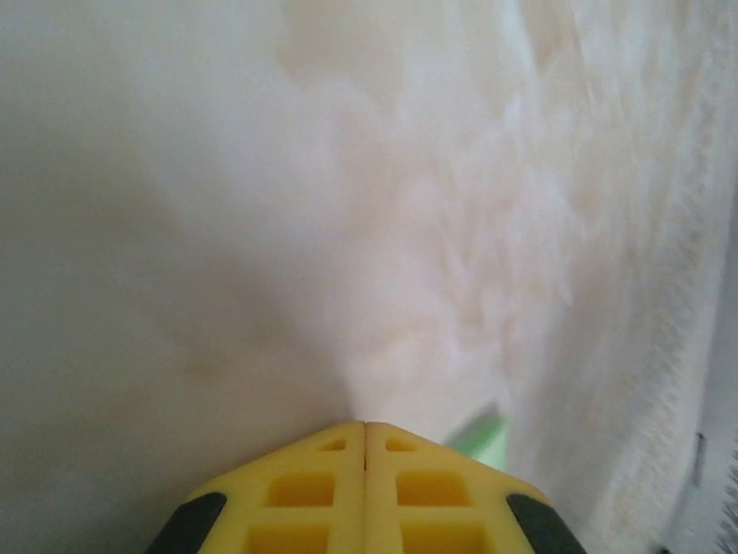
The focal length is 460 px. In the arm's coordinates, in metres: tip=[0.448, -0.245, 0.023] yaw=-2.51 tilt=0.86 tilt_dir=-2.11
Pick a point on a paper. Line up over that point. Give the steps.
Paper: pixel (486, 438)
Going straight down, the gripper lands at: (352, 440)
Offset right in the picture ≈ 0.061 m
Offset up in the picture ≈ -0.022 m
Picture right, in the arm's axes = (cos(yaw), sin(yaw)) = (cos(-2.51), sin(-2.51)) = (-0.807, -0.590)
Picture up, in the arm's axes = (-sin(yaw), cos(yaw)) = (0.590, -0.807)
Move = offset right * picture right + offset up * picture up = 0.061 * (-0.807, -0.590) + (-0.022) * (0.590, -0.807) = (-0.062, -0.018) m
New position = tip + move = (0.448, -0.245) + (-0.062, -0.018) = (0.386, -0.263) m
Length of the move = sqrt((-0.062)^2 + (-0.018)^2) = 0.065 m
Already lined up (within 0.02 m)? 0.065 >= 0.02, so no
